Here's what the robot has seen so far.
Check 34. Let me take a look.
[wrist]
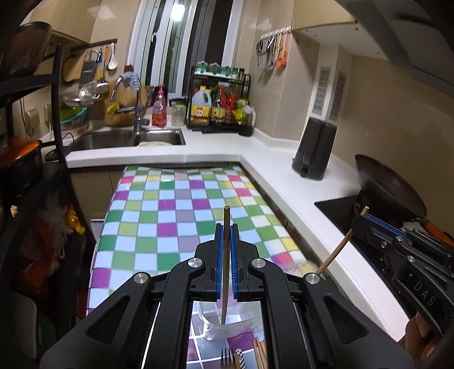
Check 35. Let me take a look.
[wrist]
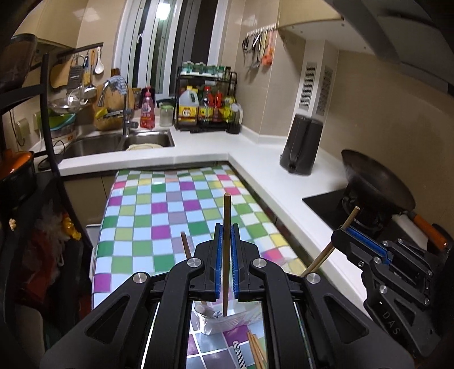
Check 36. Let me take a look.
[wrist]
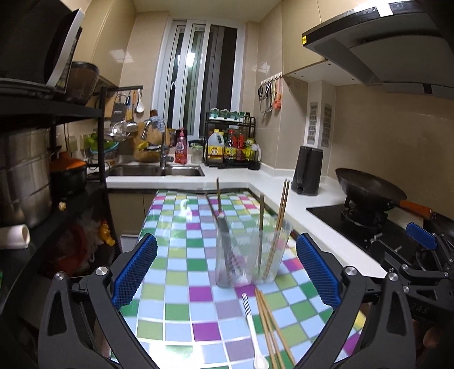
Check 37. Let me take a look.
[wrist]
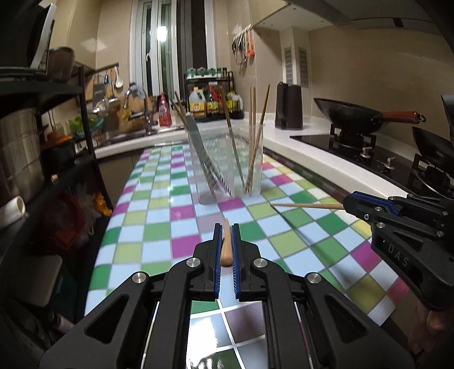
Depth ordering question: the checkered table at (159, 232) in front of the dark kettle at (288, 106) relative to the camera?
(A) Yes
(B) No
(A)
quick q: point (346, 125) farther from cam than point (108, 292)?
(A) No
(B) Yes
(B)
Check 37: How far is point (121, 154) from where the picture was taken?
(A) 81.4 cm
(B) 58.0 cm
(A)
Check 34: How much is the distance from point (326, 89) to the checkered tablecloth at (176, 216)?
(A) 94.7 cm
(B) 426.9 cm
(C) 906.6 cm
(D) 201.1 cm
(A)
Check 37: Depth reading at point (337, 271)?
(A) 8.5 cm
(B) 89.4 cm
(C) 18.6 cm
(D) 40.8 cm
(C)
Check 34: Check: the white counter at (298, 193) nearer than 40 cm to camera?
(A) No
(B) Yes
(A)
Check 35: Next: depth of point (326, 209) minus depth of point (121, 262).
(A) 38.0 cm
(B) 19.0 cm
(B)
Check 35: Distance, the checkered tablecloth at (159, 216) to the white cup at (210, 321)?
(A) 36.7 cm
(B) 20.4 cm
(A)
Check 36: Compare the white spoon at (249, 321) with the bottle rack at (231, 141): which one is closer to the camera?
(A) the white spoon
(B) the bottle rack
(A)
